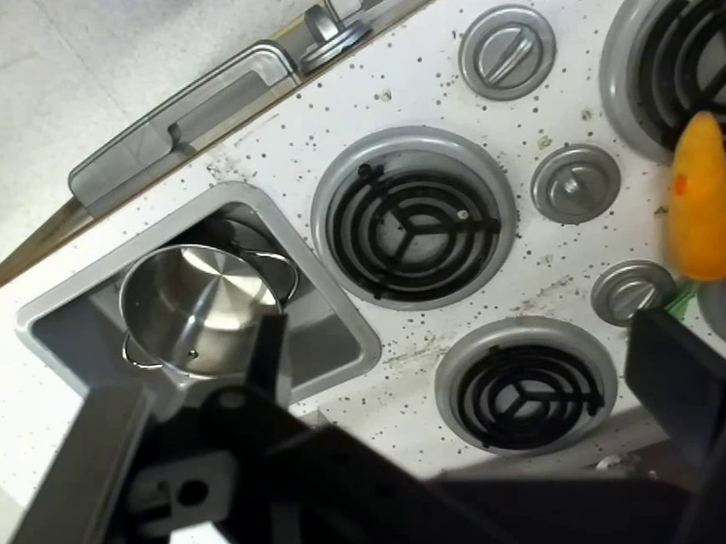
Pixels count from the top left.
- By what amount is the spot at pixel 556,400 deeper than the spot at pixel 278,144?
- 71 mm.
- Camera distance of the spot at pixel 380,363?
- Maybe 484 mm.
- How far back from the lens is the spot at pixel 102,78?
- 952 mm from the camera.
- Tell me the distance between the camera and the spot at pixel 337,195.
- Close to 403 mm.
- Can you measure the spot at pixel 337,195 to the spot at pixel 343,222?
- About 18 mm, straight-line.
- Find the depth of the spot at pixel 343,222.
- Estimated at 408 mm.
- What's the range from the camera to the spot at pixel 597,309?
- Maybe 437 mm.
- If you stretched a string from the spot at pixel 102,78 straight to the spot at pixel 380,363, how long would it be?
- Best guess: 725 mm.
